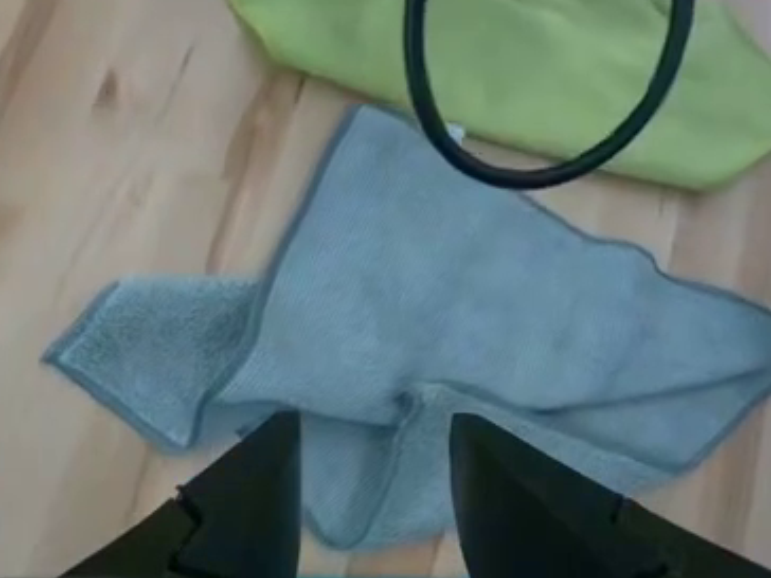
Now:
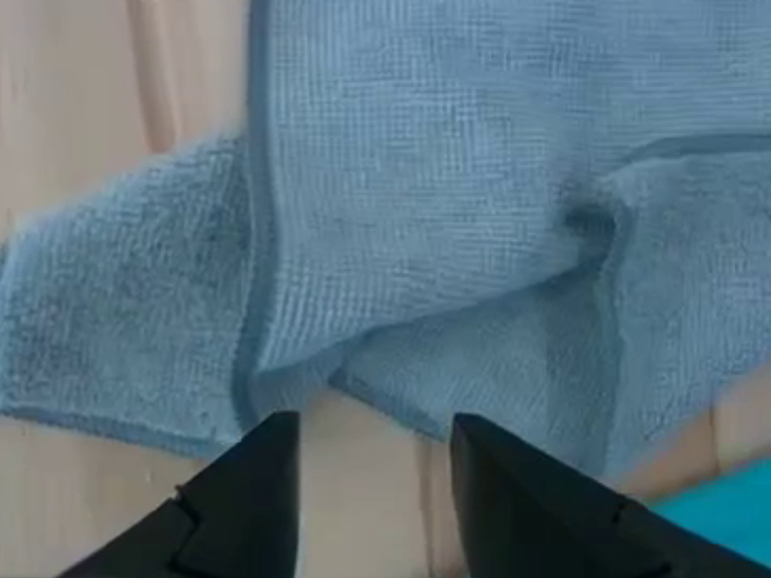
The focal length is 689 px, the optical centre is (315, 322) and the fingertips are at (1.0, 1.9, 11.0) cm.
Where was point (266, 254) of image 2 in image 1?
[247, 346]
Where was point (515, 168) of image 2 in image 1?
[379, 361]
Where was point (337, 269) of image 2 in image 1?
[275, 369]
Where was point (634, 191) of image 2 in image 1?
[429, 396]
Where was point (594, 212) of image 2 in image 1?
[407, 397]
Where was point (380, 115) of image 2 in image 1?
[327, 306]
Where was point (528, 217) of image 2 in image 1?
[376, 387]
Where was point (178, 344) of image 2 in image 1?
[172, 373]
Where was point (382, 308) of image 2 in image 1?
[288, 396]
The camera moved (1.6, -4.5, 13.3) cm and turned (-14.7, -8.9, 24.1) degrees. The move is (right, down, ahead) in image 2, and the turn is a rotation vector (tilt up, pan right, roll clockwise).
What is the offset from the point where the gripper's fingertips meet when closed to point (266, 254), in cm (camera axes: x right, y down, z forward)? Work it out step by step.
Match in image 1: (247, 346)
Lens distortion: small
With the camera's turn undone = (247, 346) rotated by (14.7, 8.9, -24.1) degrees = (330, 176)
Shift in y = 176 − 254 = -78 px
Pixels from centre = 176 − 322 = -146 px
Depth = (focal length × move down − pixels from centre × move ahead) / shift = (689 × (-4.5) − (-146) × 13.3) / (-78) = (-3100.5 − (-1941.8)) / (-78) = -1158.7 / (-78) = 14.9 cm
Right of the camera = (x − centre x) × depth / focal length = (266 − 315) × 14.9 / 689 = -1.1 cm
Down from the camera = (y − centre y) × depth / focal length = (254 − 322) × 14.9 / 689 = -1.5 cm
Offset = (right, down, depth) − fingertips = (-1.1, -1.5, 14.9) − (1.0, 1.9, 11.0) = (-2.1, -3.4, 3.9) cm
Between the fingers? no
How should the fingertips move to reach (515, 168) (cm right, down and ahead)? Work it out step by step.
Match in image 1: (379, 361)
Lens distortion: small
With the camera's turn undone = (379, 361) rotated by (14.7, 8.9, -24.1) degrees = (463, 131)
Shift in x = 463 − 515 = -52 px
Pixels from centre = 463 − 315 = 148 px
Depth = (focal length × move right − pixels from centre × move ahead) / shift = (689 × 1.6 − 148 × 13.3) / (-52) = (1102.4 − 1968.4) / (-52) = -866 / (-52) = 16.7 cm
Right of the camera = (x − centre x) × depth / focal length = (515 − 315) × 16.7 / 689 = 4.8 cm
Down from the camera = (y − centre y) × depth / focal length = (168 − 322) × 16.7 / 689 = -3.7 cm
Offset = (right, down, depth) − fingertips = (4.8, -3.7, 16.7) − (1.0, 1.9, 11.0) = (3.8, -5.6, 5.7) cm
Between the fingers? no
